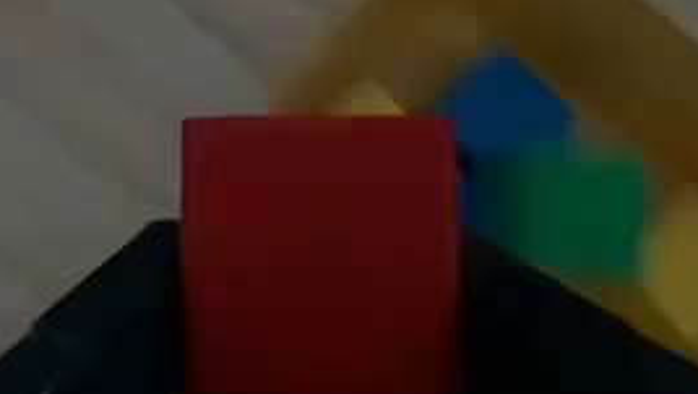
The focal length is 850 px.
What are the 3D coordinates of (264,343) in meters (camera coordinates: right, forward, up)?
(-0.009, 0.089, -0.015)

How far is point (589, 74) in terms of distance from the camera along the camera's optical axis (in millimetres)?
256

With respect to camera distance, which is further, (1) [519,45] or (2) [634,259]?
(1) [519,45]

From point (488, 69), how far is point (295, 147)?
16.1cm

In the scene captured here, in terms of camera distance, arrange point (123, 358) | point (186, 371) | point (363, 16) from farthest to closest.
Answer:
point (363, 16) > point (186, 371) > point (123, 358)

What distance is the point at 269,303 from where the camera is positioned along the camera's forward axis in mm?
89

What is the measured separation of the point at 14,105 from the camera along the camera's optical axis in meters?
0.248

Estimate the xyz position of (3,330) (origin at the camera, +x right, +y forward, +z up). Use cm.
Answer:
(-10.2, 24.4, -3.9)

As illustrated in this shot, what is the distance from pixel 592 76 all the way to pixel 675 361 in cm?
19.2

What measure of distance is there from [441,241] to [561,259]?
0.130 metres

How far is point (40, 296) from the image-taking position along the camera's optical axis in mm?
246

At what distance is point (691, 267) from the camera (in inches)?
9.79

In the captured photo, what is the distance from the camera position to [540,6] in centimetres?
24.3

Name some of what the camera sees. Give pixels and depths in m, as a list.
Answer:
- red cube [321, 259]: 0.090 m

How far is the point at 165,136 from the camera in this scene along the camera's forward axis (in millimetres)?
256

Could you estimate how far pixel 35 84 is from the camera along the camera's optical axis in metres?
0.250

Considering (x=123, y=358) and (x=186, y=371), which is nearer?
(x=123, y=358)

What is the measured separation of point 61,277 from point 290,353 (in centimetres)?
17.8
